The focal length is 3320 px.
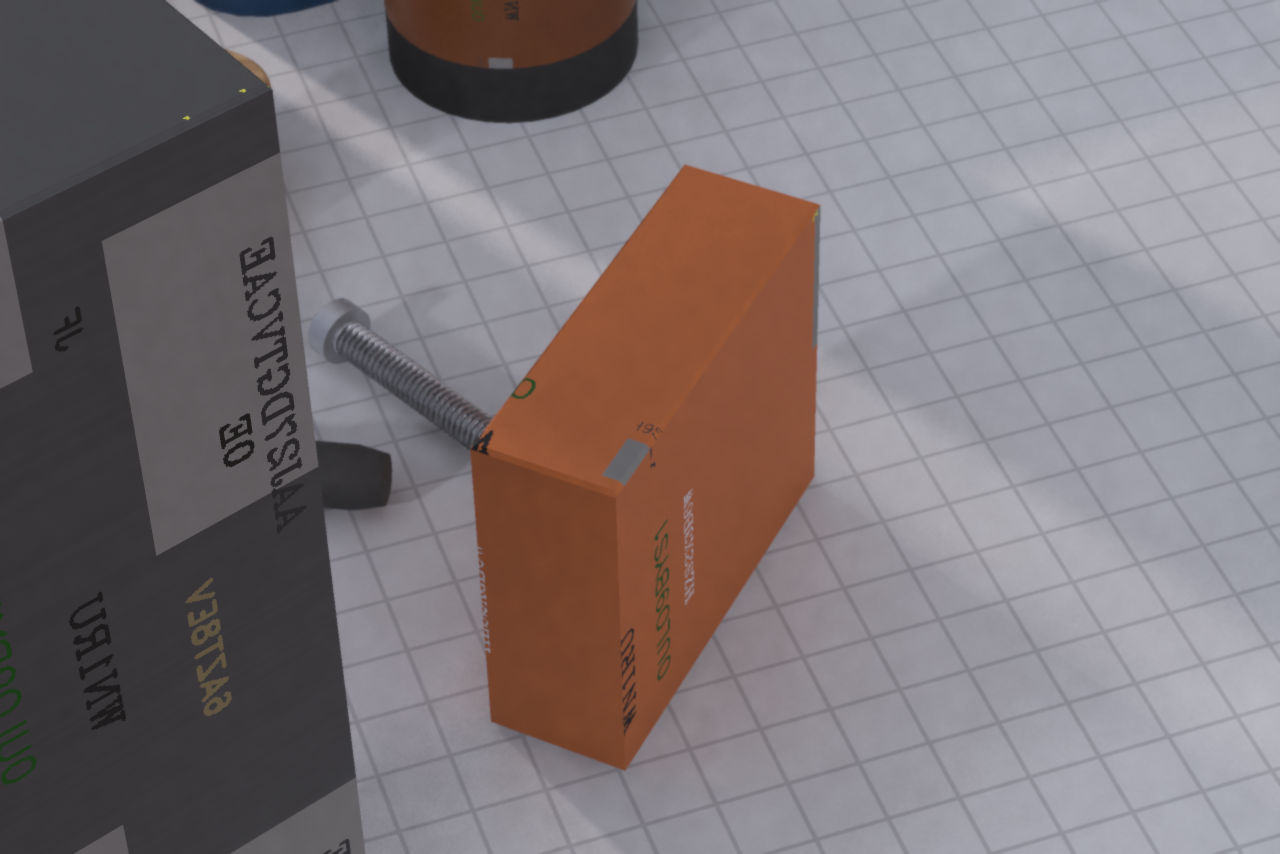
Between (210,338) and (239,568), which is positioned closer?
(210,338)

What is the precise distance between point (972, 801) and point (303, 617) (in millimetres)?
173

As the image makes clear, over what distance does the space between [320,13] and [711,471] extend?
216mm

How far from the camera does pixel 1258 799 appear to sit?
0.58 m

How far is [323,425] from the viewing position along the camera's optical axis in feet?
2.15

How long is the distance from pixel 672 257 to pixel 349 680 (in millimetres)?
99

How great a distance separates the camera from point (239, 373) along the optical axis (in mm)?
414

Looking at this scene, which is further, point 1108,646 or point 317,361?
point 317,361

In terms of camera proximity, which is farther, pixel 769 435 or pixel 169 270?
pixel 769 435

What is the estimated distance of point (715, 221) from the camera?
589 millimetres

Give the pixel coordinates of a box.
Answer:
[648,464]

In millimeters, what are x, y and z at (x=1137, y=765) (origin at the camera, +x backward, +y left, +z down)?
(-587, -88, 60)

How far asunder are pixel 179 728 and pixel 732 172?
0.29m

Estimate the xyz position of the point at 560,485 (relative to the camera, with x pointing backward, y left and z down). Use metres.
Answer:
(-0.545, 0.013, 0.010)

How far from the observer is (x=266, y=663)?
44.9 cm

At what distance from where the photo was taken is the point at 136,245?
1.280 feet

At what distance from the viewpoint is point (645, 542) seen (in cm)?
56.0

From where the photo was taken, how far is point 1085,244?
0.69m
